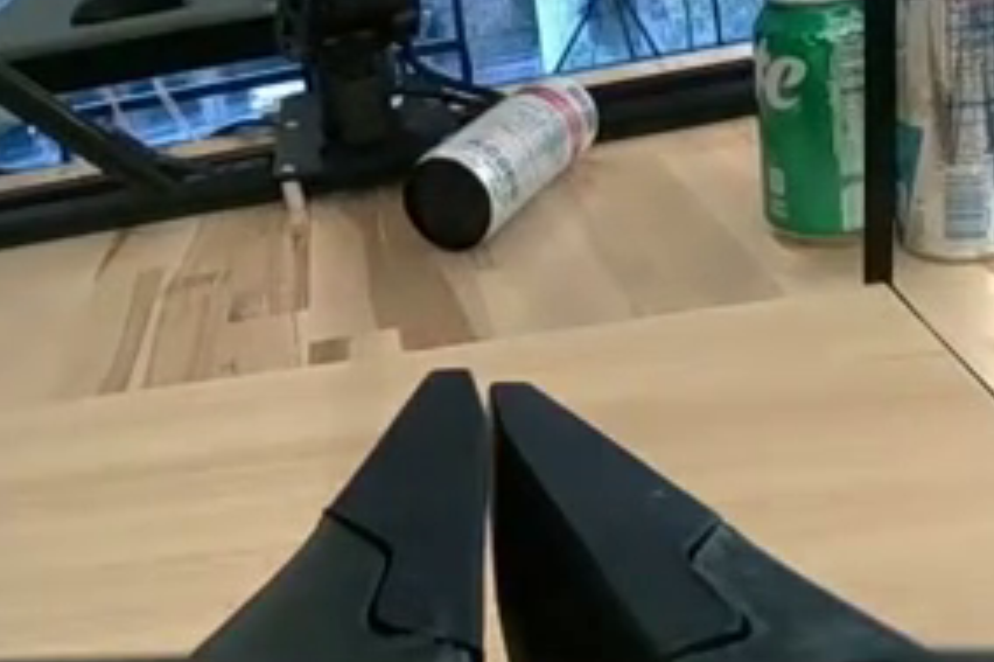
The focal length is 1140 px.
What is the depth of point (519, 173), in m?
0.652
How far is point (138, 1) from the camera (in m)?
1.173
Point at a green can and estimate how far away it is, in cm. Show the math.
Pixel: (810, 36)
Edge pixels: (761, 105), (862, 105)
Size in the image = 862 − 761 = 101 px
Real size ≈ 4.6 cm
Depth = focal length × real size ÷ size in the image = 1140 × 4.6 ÷ 101 = 51.9 cm
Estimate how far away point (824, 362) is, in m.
0.391
